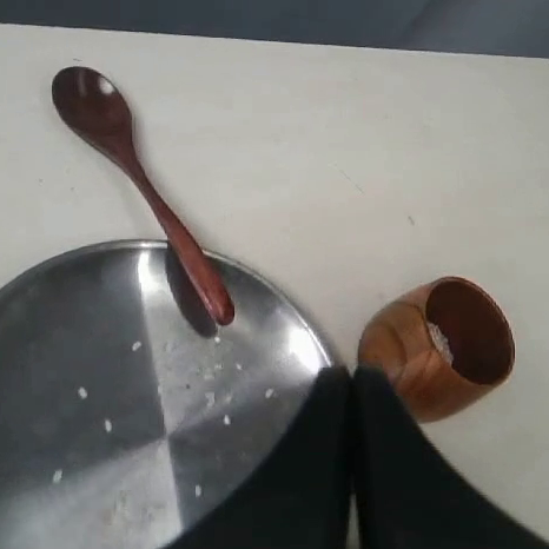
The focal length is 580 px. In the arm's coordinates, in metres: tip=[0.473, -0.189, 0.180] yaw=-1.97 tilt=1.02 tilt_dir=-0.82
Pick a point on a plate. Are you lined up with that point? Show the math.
Plate: at (123, 417)
Spot straight below the gripper: (107, 514)
Offset right in the image ≈ -0.001 m
Offset up in the image ≈ 0.042 m
Image right, in the arm's axes = (cos(yaw), sin(yaw)) = (cos(-1.97), sin(-1.97)) = (-0.389, -0.921)
Image up, in the arm's axes = (-sin(yaw), cos(yaw)) = (0.921, -0.389)
Move = offset right × image right + offset up × image up = -0.001 × (-0.389, -0.921) + 0.042 × (0.921, -0.389) = (0.039, -0.015) m
New position = tip + move = (0.473, -0.189) + (0.039, -0.015) = (0.512, -0.204) m
Distance to move = √(0.039² + (-0.015)²) = 0.042 m
Lined up (within 0.02 m)? 0.042 ≥ 0.02, so no
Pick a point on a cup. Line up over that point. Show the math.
Cup: at (447, 317)
Spot straight below the gripper: (107, 514)
Offset right in the image ≈ 0.172 m
Offset up in the image ≈ 0.120 m
Image right, in the arm's axes = (cos(yaw), sin(yaw)) = (cos(-1.97), sin(-1.97)) = (-0.389, -0.921)
Image up, in the arm's axes = (-sin(yaw), cos(yaw)) = (0.921, -0.389)
Move = offset right × image right + offset up × image up = 0.172 × (-0.389, -0.921) + 0.120 × (0.921, -0.389) = (0.044, -0.205) m
New position = tip + move = (0.473, -0.189) + (0.044, -0.205) = (0.517, -0.394) m
Distance to move = √(0.044² + (-0.205)²) = 0.210 m
Lined up to begin with (within 0.02 m)? 0.210 ≥ 0.02, so no
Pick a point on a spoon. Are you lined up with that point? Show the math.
Spoon: at (91, 106)
Spot straight below the gripper: (107, 514)
Offset right in the image ≈ -0.053 m
Offset up in the image ≈ 0.213 m
Image right, in the arm's axes = (cos(yaw), sin(yaw)) = (cos(-1.97), sin(-1.97)) = (-0.389, -0.921)
Image up, in the arm's axes = (-sin(yaw), cos(yaw)) = (0.921, -0.389)
Move = offset right × image right + offset up × image up = -0.053 × (-0.389, -0.921) + 0.213 × (0.921, -0.389) = (0.217, -0.034) m
New position = tip + move = (0.473, -0.189) + (0.217, -0.034) = (0.690, -0.223) m
Distance to move = √(0.217² + (-0.034)²) = 0.220 m
Lined up (within 0.02 m)? 0.220 ≥ 0.02, so no
